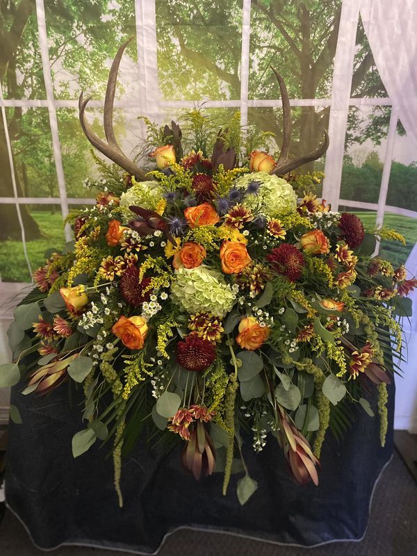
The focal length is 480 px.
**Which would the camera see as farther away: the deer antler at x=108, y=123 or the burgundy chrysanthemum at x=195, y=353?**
deer antler

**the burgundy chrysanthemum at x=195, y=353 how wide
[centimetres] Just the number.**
9.0

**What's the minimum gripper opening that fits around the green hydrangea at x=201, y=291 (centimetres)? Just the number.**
14.9

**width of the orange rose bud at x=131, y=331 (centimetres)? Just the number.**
7.5

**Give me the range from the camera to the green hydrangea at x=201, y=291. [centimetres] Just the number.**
109.0

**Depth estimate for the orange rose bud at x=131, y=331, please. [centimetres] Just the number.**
107.4

